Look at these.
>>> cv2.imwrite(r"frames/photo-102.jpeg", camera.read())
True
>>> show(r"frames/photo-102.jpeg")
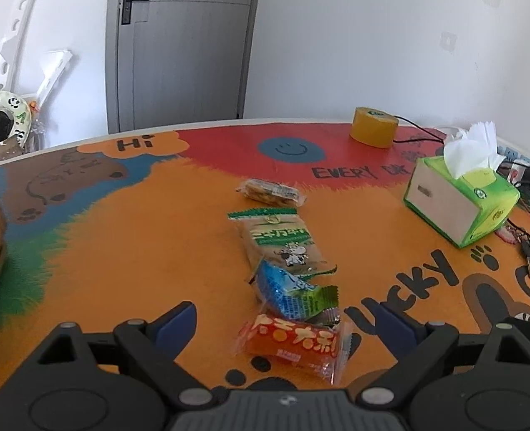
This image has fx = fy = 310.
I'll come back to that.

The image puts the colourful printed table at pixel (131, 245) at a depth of 23.3 centimetres.
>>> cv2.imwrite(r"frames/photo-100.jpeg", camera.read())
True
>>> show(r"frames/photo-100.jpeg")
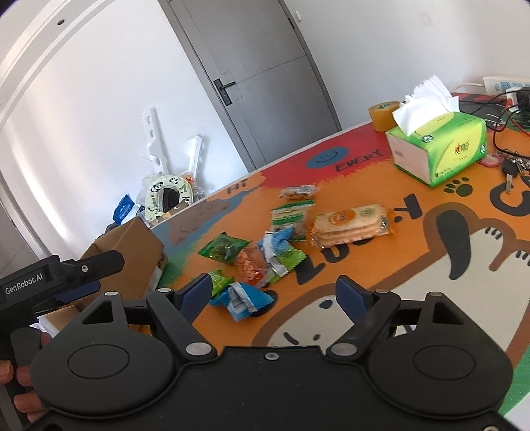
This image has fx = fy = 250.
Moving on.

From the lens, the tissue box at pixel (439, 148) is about 23.4 centimetres away.
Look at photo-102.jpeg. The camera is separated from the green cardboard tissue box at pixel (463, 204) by 26.0 centimetres.
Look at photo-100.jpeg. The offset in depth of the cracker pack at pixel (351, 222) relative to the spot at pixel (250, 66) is -136.3 centimetres.
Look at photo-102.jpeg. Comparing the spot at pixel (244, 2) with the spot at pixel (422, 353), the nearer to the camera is the spot at pixel (422, 353).
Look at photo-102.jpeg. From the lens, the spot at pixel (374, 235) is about 28.0 centimetres away.
